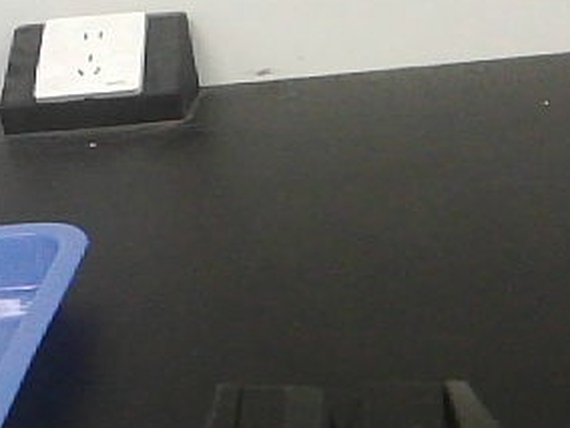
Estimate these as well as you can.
(1) Less than 25 inches from the camera: is that where point (201, 398) is? Yes or no?
Solution: Yes
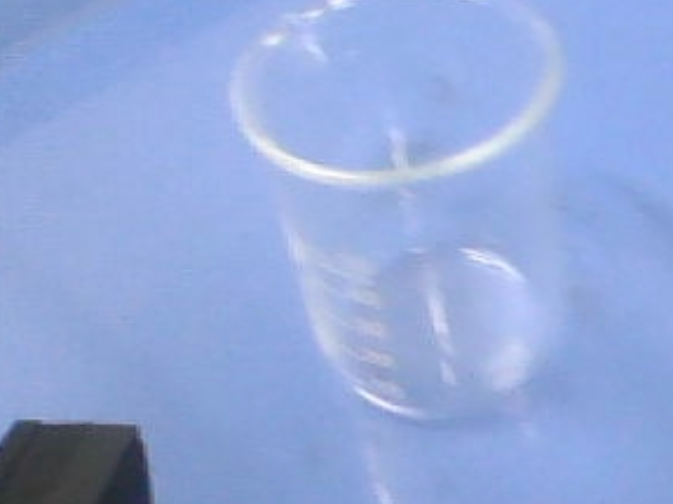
(2) Less than 5.1 inches from the camera: is that where point (294, 437) is? Yes or no?
Solution: No
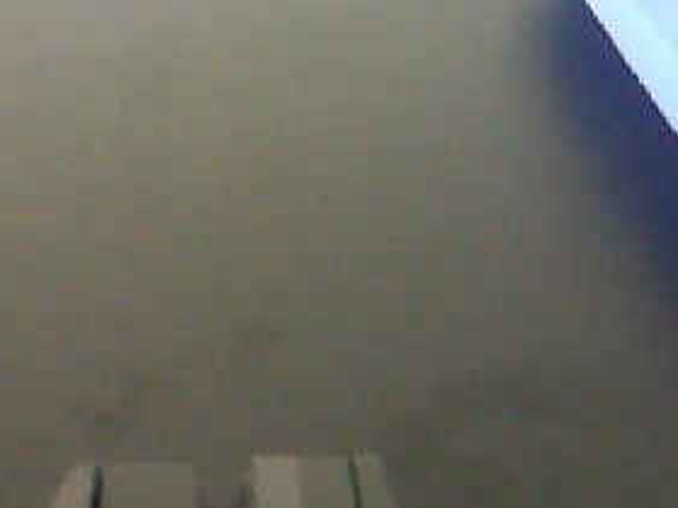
(3) Less than 30 inches from the camera: is that where point (623, 365) is? Yes or no?
Solution: Yes
